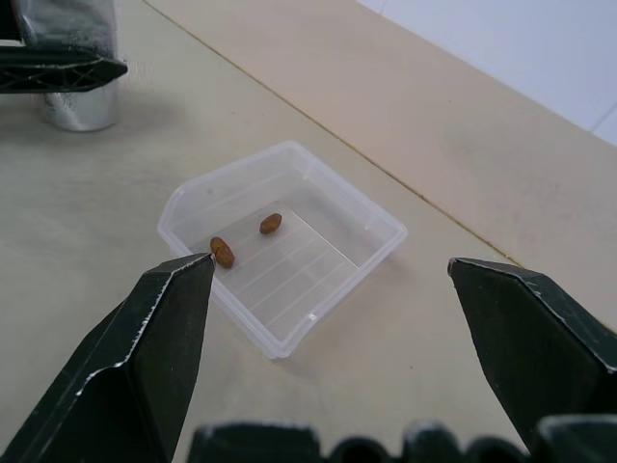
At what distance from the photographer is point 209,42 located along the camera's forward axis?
1.434 ft

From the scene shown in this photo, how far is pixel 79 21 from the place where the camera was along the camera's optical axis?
23.0cm

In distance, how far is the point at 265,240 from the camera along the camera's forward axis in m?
0.25

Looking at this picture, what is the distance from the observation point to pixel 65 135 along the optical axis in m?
0.27

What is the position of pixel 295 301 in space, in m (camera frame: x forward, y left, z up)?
(0.226, 0.005, -0.042)

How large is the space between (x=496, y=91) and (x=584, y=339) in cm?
61.1

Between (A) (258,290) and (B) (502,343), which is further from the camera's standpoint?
(A) (258,290)

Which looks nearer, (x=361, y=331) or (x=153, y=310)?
(x=153, y=310)

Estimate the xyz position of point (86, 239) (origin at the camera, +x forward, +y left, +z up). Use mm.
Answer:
(215, 124, -5)

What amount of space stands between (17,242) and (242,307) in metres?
0.13

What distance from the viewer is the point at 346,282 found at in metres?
0.23

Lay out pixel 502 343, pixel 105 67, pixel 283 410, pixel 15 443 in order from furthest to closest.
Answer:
1. pixel 105 67
2. pixel 283 410
3. pixel 502 343
4. pixel 15 443

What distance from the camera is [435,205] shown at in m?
0.33

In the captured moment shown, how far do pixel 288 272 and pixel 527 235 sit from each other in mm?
224

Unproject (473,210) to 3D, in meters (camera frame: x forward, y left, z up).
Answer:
(0.337, -0.152, 0.018)

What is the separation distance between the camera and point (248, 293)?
22.1cm

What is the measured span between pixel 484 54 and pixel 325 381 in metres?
0.58

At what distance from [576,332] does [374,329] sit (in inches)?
6.50

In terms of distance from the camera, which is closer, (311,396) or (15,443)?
(15,443)

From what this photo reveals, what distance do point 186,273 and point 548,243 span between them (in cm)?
34.3

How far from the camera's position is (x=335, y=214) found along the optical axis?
0.29 m

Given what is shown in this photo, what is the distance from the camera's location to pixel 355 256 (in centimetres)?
26.4

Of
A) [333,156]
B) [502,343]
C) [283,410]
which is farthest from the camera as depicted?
[333,156]
